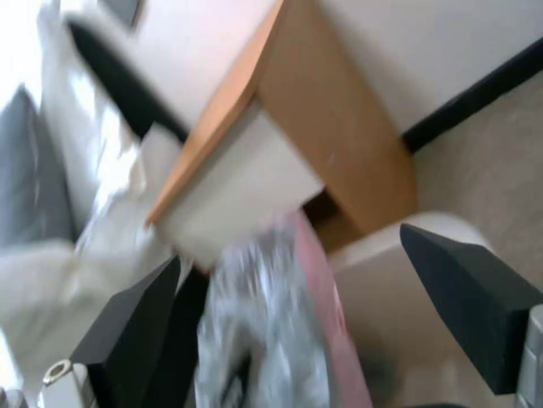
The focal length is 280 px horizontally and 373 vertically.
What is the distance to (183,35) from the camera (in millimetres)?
686

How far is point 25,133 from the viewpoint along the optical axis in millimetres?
623

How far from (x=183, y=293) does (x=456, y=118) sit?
708mm

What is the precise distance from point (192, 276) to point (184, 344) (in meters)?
0.120

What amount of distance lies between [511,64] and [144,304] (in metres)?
0.720

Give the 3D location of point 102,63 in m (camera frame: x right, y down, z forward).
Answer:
(-0.468, -0.291, 0.744)

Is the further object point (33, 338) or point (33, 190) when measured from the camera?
point (33, 190)

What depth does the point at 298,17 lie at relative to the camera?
47.6 cm

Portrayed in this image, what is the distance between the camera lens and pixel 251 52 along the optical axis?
47.1 centimetres

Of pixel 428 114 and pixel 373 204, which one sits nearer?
pixel 373 204

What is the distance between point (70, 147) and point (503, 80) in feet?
3.276

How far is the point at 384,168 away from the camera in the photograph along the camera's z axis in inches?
21.70

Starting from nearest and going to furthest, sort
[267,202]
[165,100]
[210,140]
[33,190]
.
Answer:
[210,140] < [267,202] < [33,190] < [165,100]

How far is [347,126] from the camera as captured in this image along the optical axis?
0.487 metres

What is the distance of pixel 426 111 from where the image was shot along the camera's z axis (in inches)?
25.24

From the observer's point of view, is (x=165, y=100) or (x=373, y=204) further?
(x=165, y=100)

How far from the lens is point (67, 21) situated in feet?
2.349

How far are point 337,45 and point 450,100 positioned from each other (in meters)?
0.277

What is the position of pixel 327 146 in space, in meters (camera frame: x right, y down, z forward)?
(0.084, -0.067, 0.419)

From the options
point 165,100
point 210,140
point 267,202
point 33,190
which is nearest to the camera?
point 210,140

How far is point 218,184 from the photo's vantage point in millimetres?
462

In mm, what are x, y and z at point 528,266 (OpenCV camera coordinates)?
(396, 72, 423)

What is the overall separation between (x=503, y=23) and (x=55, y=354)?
90.8 centimetres
